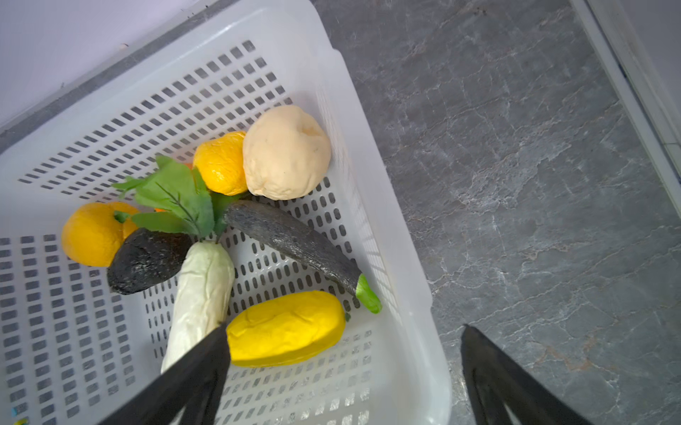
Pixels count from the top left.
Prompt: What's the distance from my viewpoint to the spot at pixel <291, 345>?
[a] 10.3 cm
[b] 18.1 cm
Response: b

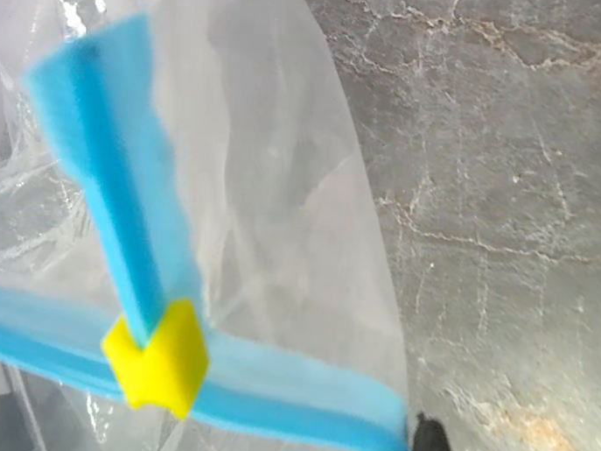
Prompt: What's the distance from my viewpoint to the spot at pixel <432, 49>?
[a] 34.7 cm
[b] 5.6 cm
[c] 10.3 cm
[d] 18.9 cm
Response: d

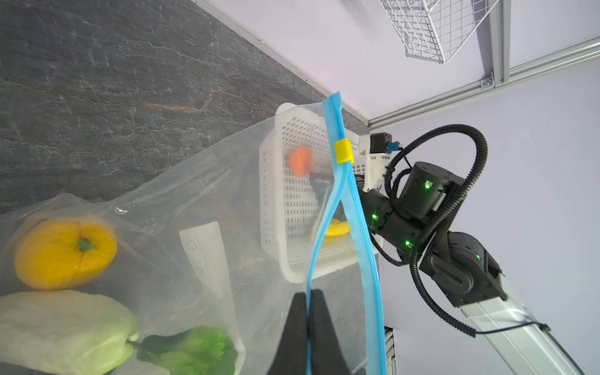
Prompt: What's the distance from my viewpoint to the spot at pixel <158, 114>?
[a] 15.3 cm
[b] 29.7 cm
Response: b

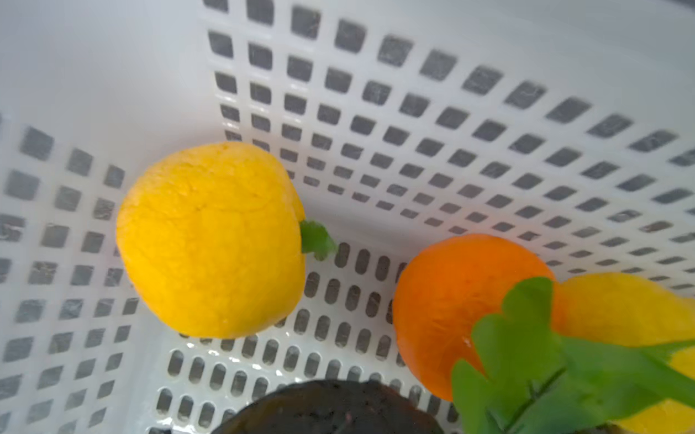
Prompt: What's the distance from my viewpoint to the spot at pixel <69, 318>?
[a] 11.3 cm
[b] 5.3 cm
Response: a

